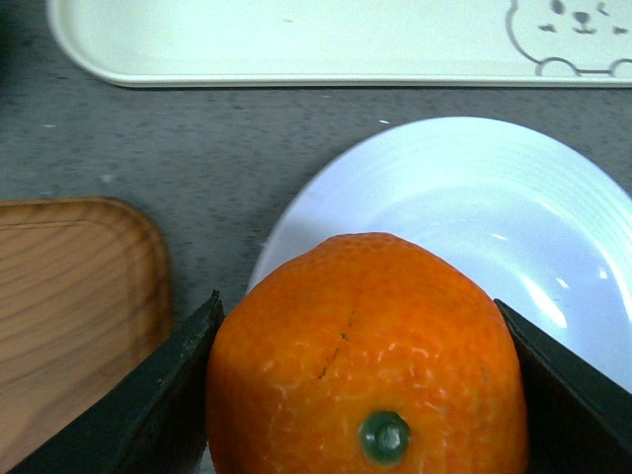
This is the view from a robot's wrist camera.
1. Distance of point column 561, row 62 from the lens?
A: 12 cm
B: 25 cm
B: 25 cm
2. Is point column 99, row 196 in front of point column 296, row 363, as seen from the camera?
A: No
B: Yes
A: No
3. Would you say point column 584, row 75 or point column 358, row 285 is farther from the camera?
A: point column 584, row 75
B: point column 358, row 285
A: point column 584, row 75
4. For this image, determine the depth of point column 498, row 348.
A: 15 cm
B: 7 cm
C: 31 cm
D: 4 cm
B: 7 cm
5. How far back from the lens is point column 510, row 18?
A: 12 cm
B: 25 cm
B: 25 cm
